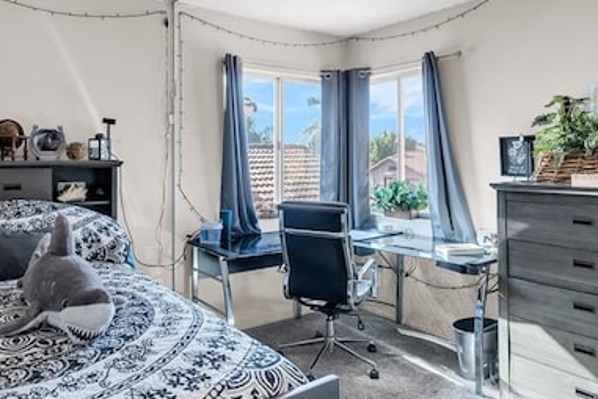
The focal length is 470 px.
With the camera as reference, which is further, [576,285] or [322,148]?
[322,148]

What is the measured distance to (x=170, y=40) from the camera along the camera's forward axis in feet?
11.0

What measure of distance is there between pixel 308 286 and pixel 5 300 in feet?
5.79

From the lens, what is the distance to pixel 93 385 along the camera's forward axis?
1.18m

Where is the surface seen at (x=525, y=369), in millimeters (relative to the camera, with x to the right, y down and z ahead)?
(1192, 891, 2677)

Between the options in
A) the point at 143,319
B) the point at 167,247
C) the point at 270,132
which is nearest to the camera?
the point at 143,319

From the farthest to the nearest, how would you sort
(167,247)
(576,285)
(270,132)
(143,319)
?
(270,132) > (167,247) > (576,285) > (143,319)

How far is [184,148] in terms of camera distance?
11.5 feet

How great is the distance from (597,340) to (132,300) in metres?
2.15

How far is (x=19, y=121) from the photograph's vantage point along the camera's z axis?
110 inches

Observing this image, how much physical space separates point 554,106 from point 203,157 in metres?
2.42

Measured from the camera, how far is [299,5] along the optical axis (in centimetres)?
344

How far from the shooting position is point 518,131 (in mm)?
3219

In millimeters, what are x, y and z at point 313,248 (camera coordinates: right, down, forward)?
(81, 299, 3004)

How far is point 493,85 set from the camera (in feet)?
10.9

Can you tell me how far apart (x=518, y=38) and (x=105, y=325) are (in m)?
3.04

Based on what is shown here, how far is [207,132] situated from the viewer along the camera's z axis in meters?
3.60

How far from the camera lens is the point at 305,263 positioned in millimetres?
3066

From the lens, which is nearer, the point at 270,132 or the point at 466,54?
the point at 466,54

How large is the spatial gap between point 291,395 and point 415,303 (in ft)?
9.10

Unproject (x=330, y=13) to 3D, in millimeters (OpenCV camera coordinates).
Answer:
(243, -1478, 3634)

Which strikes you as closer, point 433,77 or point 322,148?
point 433,77

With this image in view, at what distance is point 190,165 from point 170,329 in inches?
84.0
